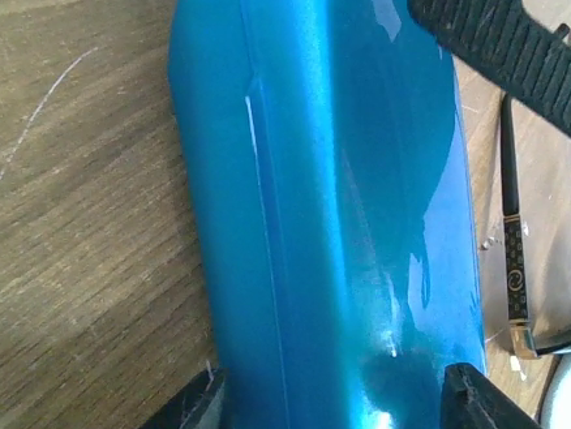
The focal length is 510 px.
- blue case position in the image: 320,197
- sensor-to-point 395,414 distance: 4 inches
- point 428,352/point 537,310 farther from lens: point 537,310
